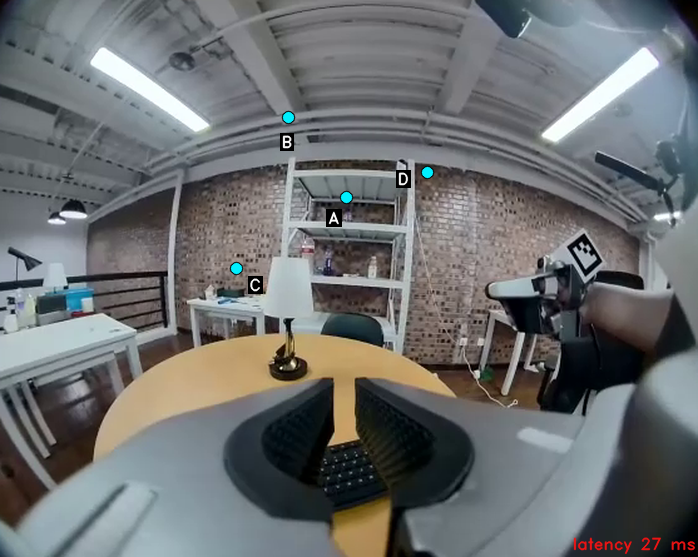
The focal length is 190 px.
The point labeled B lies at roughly 5.0 ft from the camera.
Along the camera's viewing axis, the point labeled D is 6.4 ft out.
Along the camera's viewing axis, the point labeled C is 7.2 ft out.
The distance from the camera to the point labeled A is 6.4 ft.
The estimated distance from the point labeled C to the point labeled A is 5.3 ft.
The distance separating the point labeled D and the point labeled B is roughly 5.3 ft.
